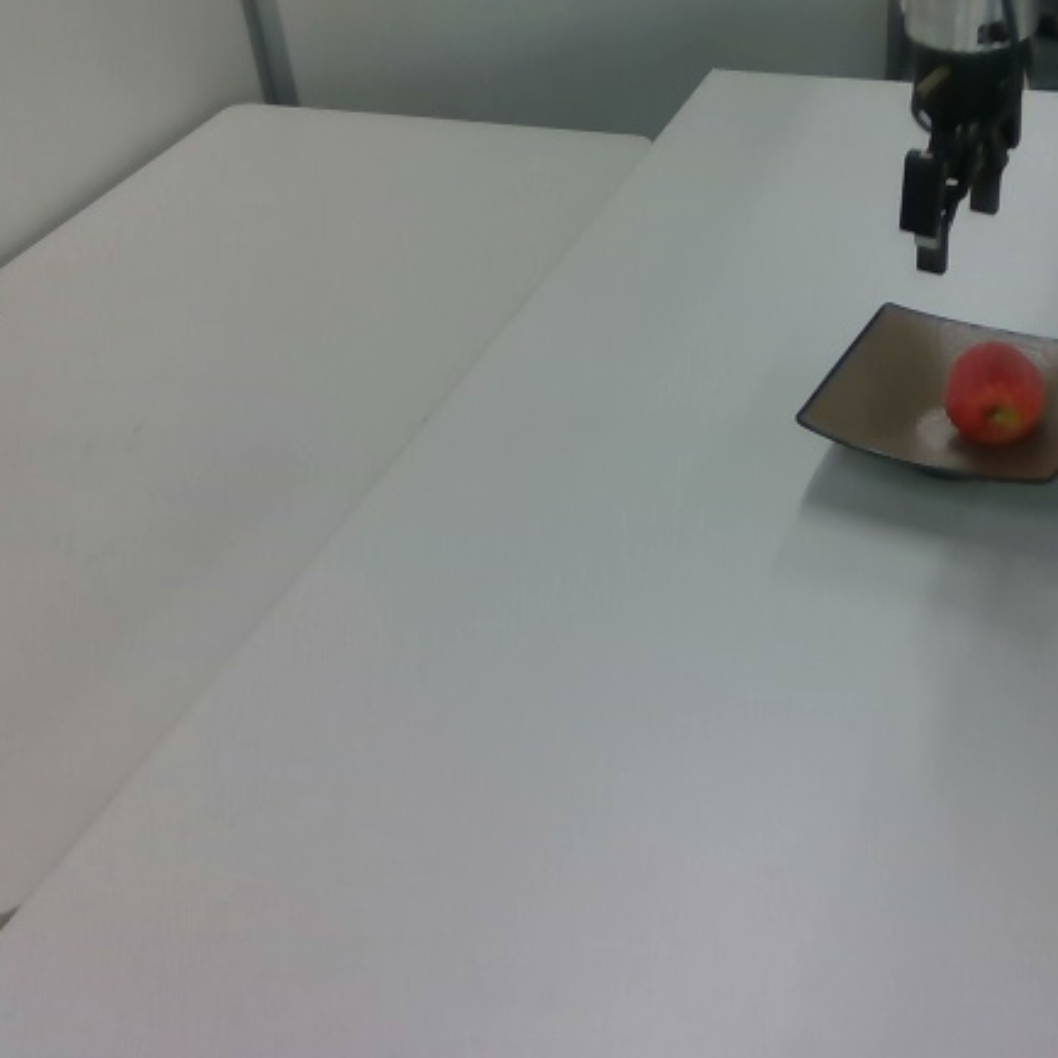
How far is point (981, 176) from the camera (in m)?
1.123
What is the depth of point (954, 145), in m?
1.024
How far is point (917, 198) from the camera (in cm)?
102.6
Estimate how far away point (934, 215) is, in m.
1.027
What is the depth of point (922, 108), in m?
1.027
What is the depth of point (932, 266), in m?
1.073
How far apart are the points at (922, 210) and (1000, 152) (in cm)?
8.2
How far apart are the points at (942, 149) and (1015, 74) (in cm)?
6.8
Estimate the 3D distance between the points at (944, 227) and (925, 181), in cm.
4.7
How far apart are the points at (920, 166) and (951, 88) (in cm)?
5.5
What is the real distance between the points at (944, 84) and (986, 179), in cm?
14.1
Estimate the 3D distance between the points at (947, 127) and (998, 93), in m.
0.040
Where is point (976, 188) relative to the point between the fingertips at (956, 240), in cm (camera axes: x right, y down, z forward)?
1.9, -4.2, 1.7
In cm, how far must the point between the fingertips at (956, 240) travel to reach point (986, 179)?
5.3
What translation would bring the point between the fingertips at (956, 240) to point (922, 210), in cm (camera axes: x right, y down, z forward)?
-3.7, -1.2, -5.7
